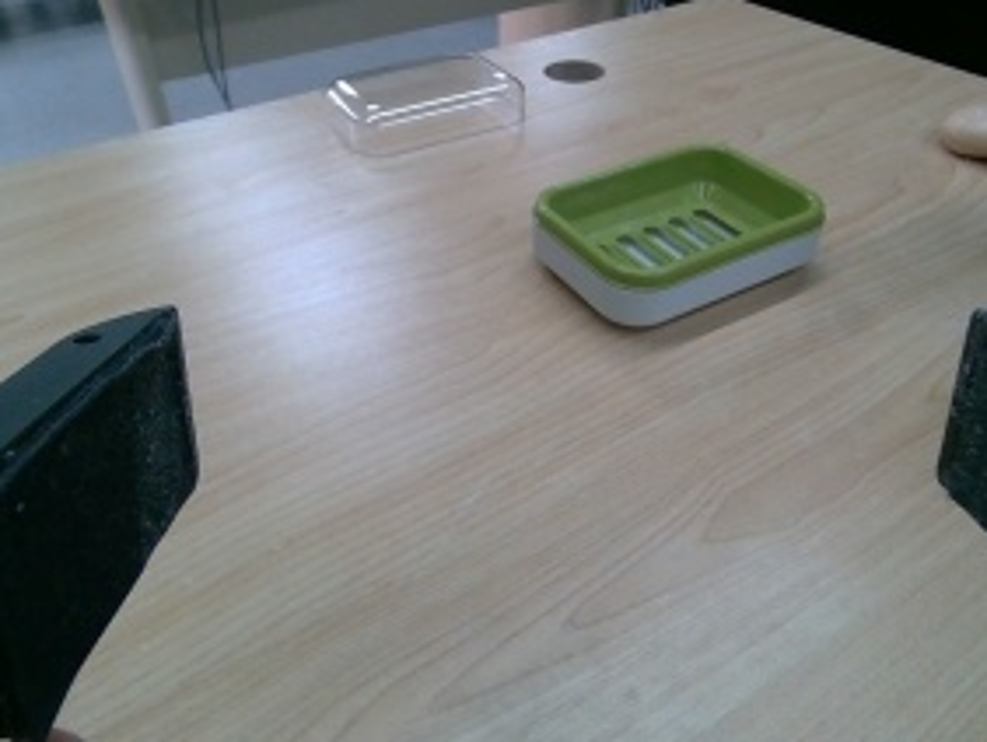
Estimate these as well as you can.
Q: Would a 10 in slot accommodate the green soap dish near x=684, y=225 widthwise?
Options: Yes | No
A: Yes
